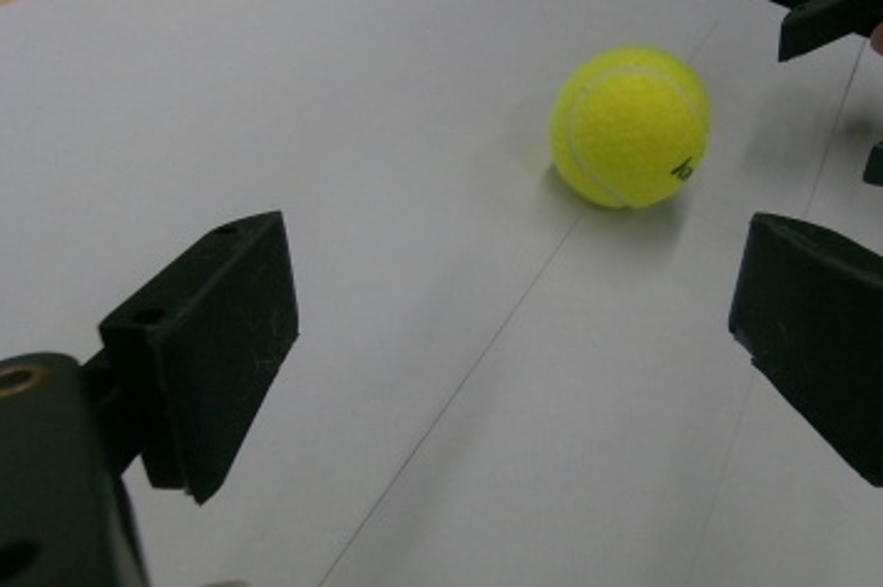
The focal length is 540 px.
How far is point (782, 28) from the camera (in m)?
0.263
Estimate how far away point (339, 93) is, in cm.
26.8
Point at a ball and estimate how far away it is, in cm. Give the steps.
Location: (630, 128)
Opposite edges: (629, 46), (629, 207)
Size in the image = 207 - 46 = 161 px
Real size: about 6.3 cm
Depth = focal length * real size / size in the image = 540 * 6.3 / 161 = 21.1 cm
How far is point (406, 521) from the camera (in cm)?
16.2
